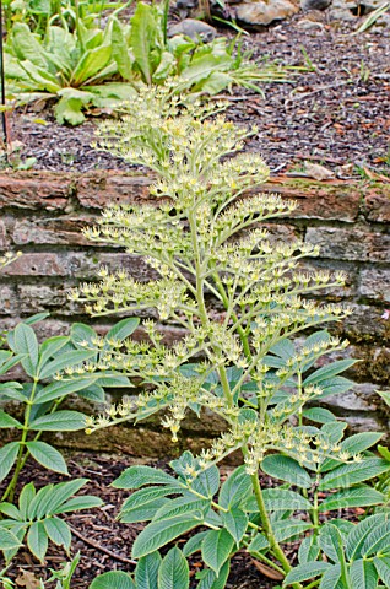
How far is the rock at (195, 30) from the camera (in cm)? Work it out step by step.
Edges: (169, 27), (216, 35)
Physical size ≈ 26.5 cm
Size in the image = √((216 − 169)² + (35 − 27)²) = 48 px
Focal length ≈ 740 px
Depth = focal length × physical size ÷ size in the image = 740 × 26.5 ÷ 48 = 408.5 cm
